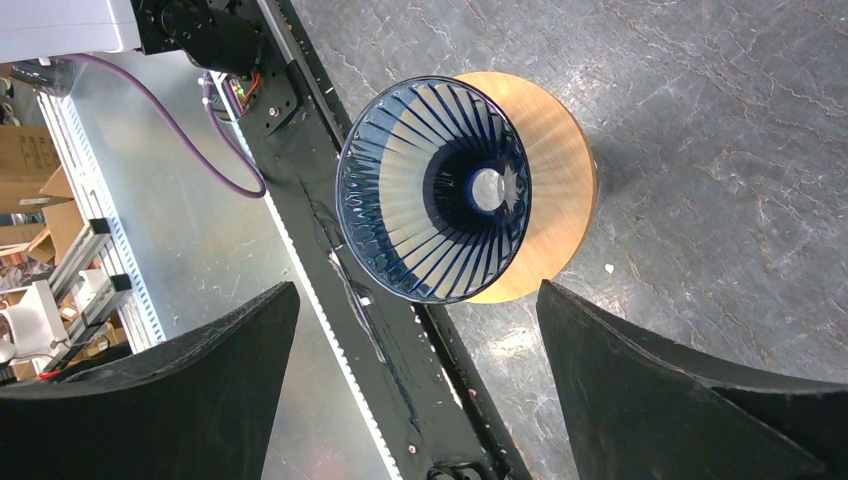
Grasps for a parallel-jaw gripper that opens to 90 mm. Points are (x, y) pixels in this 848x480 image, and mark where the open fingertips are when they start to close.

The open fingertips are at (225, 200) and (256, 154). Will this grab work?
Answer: No

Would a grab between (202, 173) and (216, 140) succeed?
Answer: Yes

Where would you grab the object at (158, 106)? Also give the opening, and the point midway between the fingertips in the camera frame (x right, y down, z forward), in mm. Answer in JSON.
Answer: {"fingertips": [[207, 177], [236, 130]], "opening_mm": 85, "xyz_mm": [-256, -110, 548]}

